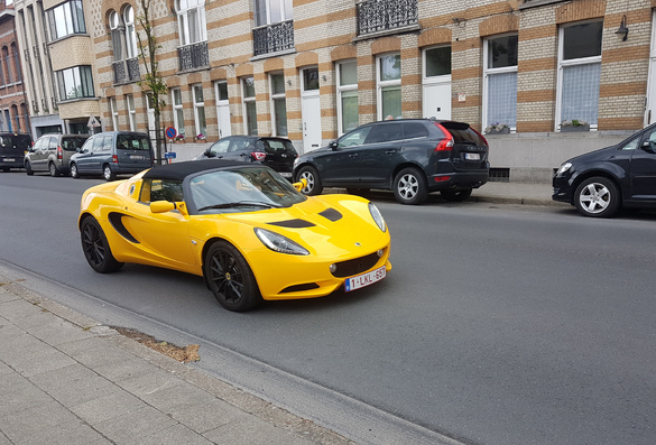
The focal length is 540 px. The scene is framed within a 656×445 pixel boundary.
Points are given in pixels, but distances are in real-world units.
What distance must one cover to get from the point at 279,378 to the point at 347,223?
6.80 ft

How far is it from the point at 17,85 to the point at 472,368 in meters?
49.4

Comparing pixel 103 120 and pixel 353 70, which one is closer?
pixel 353 70

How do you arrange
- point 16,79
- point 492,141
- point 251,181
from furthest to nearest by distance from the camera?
point 16,79
point 492,141
point 251,181

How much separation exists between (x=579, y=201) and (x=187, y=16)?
21.8 metres

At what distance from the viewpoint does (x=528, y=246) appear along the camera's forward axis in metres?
7.30

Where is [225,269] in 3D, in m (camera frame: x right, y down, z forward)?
(-0.98, 0.45, 5.21)

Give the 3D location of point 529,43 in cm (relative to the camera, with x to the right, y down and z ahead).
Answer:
(540, -479, 1447)

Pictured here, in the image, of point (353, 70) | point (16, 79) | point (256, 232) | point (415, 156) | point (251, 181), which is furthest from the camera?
point (16, 79)

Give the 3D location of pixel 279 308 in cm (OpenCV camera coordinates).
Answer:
(-46, 83, 522)

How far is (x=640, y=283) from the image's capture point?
547 centimetres

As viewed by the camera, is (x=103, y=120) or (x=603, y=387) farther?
(x=103, y=120)

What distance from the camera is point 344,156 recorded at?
1284 cm

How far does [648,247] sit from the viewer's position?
23.1ft

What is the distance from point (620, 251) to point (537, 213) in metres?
3.48

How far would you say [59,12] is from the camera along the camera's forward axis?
3454 centimetres

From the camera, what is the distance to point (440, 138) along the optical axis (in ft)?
36.9

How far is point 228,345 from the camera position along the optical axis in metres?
4.46

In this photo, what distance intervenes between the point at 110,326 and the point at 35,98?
140 feet

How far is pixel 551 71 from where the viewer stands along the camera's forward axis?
14.3 metres

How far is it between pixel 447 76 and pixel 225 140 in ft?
23.8

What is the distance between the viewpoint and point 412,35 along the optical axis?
1704 cm

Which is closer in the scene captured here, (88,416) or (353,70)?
(88,416)
